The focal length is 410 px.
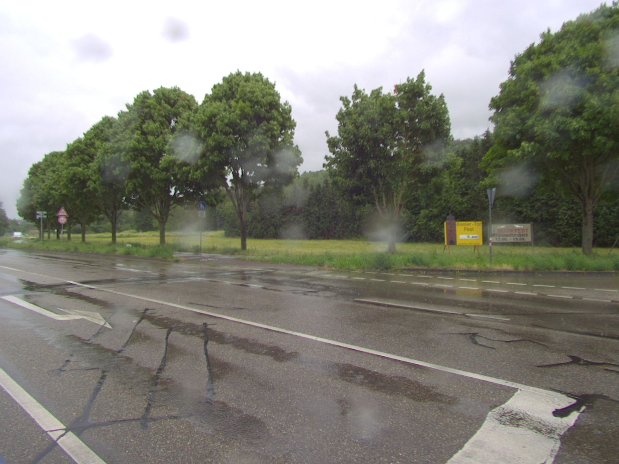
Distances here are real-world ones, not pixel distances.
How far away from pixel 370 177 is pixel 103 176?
2055cm

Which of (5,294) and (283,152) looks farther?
(283,152)

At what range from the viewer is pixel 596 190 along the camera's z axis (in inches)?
875

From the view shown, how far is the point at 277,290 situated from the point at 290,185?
16.7 meters

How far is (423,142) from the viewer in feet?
67.7

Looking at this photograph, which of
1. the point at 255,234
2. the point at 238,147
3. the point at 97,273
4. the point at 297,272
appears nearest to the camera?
the point at 97,273

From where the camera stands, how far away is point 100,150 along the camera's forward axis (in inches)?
1206

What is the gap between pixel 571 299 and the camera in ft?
30.5

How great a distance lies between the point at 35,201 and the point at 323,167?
142 ft

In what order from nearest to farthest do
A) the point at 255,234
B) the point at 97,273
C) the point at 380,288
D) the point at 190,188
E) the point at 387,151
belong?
the point at 97,273 < the point at 380,288 < the point at 387,151 < the point at 190,188 < the point at 255,234

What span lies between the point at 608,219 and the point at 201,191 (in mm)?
34586

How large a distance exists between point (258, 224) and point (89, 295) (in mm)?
60716

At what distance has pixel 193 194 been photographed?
29764mm

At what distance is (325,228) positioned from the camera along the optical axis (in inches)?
2294

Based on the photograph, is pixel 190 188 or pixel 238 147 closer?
pixel 238 147

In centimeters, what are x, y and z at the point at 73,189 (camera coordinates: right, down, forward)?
(-2100, -365, 3567)

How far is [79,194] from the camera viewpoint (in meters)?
38.1

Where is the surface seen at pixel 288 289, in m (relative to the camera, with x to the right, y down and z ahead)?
(-0.56, 1.44, 10.64)

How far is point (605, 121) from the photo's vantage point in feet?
55.8

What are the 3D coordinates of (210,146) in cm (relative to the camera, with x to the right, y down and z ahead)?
(-538, -450, 2205)

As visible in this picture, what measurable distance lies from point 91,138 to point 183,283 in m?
31.1

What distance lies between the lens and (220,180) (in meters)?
27.0

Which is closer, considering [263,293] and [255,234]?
[263,293]
